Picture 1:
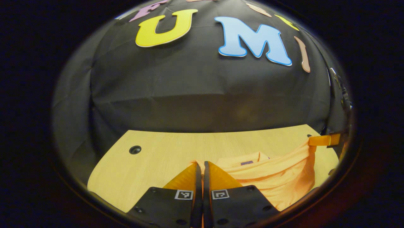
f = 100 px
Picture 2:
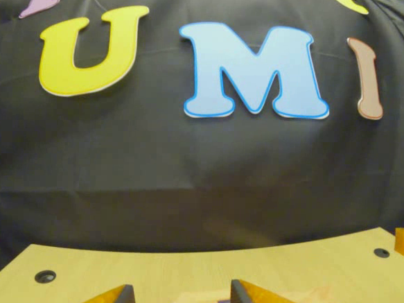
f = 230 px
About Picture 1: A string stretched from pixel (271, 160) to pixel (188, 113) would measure 38.2 centimeters.
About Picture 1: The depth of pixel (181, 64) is 35.4 centimeters.
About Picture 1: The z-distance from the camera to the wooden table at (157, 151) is 32.4 centimeters.
